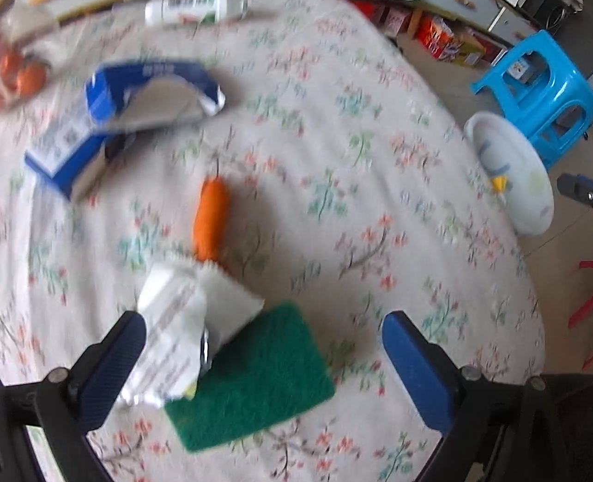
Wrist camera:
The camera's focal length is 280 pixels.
From where the camera is, is the green sponge at [259, 387] the more distant one compared to the surface at [302, 289]? Return a boolean.
false
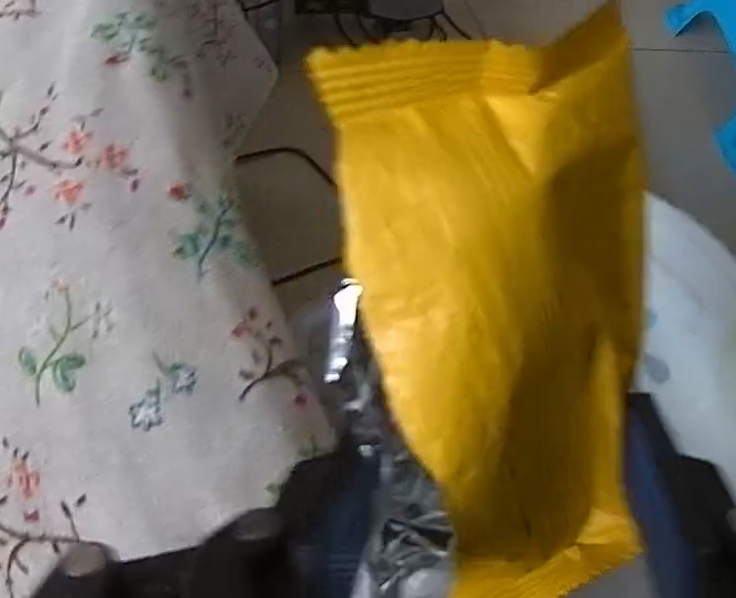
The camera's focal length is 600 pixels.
From where the camera is, is the yellow snack wrapper at [497, 271] the more distant one compared to the surface at [39, 286]? Return a boolean.
false
